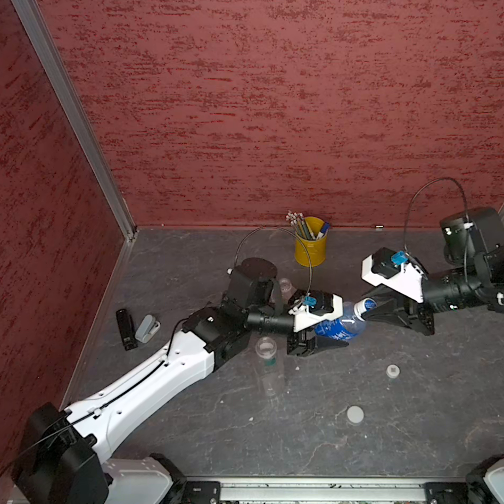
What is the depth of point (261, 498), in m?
0.77
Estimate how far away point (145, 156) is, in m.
1.06
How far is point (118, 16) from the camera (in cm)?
80.0
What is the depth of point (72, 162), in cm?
97.1
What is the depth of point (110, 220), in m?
1.18
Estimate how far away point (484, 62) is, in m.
0.87
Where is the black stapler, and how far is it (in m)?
(126, 325), 0.971 m
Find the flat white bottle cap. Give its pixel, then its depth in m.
(355, 414), 0.867 m
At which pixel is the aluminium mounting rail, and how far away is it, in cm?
(225, 503), 76.5 cm
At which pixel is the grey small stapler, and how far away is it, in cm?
(149, 327), 97.1 cm
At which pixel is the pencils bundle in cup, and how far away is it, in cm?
(299, 222), 101.6 cm
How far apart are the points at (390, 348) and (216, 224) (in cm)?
66.8
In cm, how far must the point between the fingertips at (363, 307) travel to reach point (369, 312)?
3.0
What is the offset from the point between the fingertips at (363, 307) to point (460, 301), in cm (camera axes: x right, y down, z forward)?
11.2, -1.9, -10.0
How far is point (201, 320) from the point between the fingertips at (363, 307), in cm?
25.3
